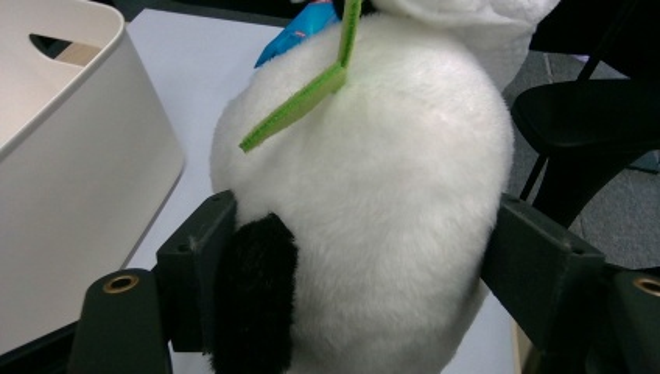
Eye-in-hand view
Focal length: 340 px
Given point (145, 50) and the green leaf strip near (308, 97), the farther one from the lens is point (145, 50).
Of point (249, 218) and point (13, 246), the camera is closer to point (249, 218).
The z-distance from the camera to point (39, 232) is 19.3 centimeters.
In camera coordinates, point (129, 77) has a depth of 23.1 centimeters.
